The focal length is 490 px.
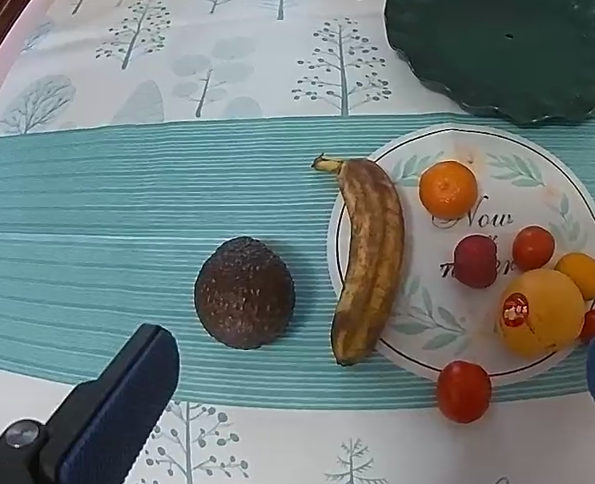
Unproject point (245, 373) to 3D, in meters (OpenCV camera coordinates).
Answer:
(-0.035, 0.084, 0.310)

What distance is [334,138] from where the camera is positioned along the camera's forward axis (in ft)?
1.258

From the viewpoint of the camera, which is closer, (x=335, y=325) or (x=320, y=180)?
(x=335, y=325)

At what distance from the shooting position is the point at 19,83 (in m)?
0.483

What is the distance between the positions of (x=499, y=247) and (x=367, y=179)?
10.3cm

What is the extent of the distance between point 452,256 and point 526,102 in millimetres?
153

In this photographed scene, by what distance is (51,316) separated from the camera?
347 millimetres

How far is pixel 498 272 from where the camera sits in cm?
31.3

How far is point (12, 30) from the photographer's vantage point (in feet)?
1.791

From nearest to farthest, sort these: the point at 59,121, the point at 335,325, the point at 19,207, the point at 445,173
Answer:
1. the point at 335,325
2. the point at 445,173
3. the point at 19,207
4. the point at 59,121

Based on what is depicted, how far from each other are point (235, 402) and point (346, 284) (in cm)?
10.4

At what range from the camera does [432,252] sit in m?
0.328

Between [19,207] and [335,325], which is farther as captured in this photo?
[19,207]

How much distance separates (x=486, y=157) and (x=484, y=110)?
4.9cm

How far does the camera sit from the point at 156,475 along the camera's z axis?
0.286 metres

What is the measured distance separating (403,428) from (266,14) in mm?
406

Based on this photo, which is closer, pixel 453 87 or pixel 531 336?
pixel 531 336

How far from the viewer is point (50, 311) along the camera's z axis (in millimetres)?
349

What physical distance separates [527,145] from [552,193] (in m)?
0.048

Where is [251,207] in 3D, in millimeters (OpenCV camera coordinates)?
(-34, -25, 364)

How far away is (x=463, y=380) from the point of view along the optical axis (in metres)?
0.263

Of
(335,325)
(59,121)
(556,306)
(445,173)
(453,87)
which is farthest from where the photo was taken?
(59,121)

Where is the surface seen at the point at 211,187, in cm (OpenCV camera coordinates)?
(-6.7, -4.1, 37.9)
